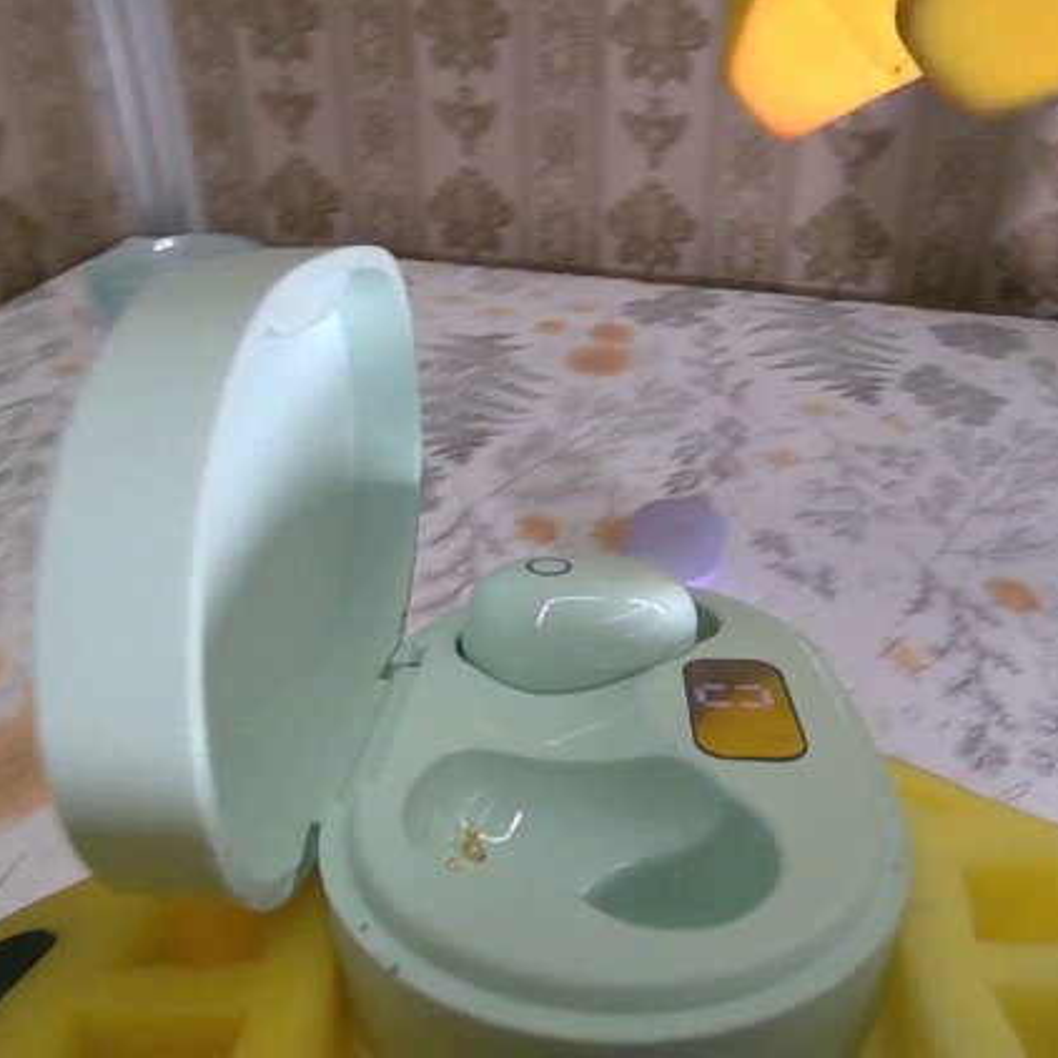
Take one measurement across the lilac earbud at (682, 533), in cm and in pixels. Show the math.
Actual size ≈ 3.9 cm
Endpoints: (637, 511), (720, 553)
Size in pixels = √((720 - 637)² + (553 - 511)²) = 93 px
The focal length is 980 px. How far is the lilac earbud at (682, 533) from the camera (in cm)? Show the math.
Distance = focal length · actual size / size in pixels = 980 · 3.9 / 93 = 41.1 cm
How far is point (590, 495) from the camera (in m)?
0.46
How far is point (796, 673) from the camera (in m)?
0.08
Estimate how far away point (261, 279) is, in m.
0.06
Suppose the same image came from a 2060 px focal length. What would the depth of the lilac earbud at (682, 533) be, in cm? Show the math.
Distance = focal length · actual size / size in pixels = 2060 · 3.9 / 93 = 86.4 cm
